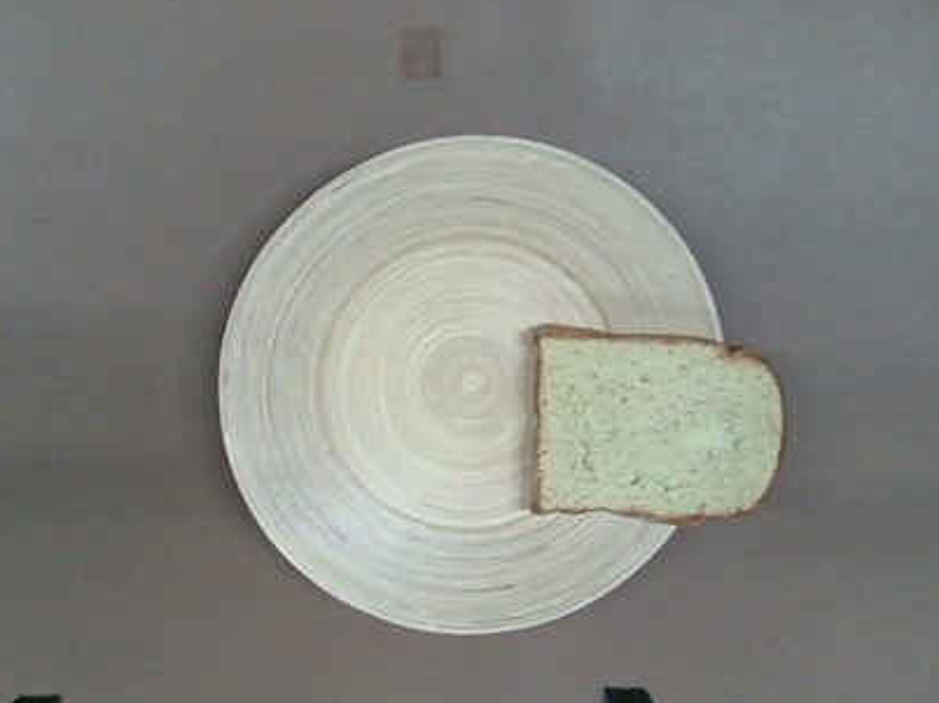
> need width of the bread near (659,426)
approx. 5.4 in
